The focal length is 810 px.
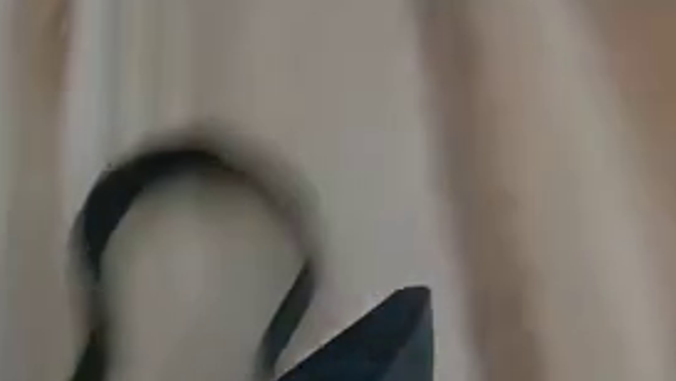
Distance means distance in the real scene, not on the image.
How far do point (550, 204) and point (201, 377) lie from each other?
0.287 ft

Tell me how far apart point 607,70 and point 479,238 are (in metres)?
0.061

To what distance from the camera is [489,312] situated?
0.178m

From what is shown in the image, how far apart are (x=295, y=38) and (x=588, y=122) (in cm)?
8.0

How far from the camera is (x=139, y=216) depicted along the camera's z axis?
19.7cm

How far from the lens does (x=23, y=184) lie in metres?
0.203

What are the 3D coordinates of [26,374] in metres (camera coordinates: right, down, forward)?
(-0.063, 0.038, 0.182)

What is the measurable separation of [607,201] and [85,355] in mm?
122

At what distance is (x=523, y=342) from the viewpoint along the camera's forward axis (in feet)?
0.572

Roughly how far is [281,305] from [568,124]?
3.29 inches

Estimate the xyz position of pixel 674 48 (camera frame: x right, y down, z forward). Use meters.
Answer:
(0.092, -0.039, 0.208)

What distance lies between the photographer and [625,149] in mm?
194

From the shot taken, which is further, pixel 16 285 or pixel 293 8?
pixel 293 8

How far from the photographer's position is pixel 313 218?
0.633ft

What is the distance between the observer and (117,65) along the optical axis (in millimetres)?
218

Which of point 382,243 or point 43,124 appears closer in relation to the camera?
point 382,243

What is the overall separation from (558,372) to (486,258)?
0.031 metres

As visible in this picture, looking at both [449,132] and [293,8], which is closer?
[449,132]

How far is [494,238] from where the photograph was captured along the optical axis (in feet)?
0.612

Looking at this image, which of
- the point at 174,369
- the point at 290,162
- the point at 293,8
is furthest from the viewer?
the point at 293,8

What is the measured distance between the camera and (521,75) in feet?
0.680

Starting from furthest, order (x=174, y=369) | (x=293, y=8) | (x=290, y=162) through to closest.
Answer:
(x=293, y=8) → (x=290, y=162) → (x=174, y=369)

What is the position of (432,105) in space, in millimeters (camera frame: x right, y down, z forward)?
(25, -22, 205)
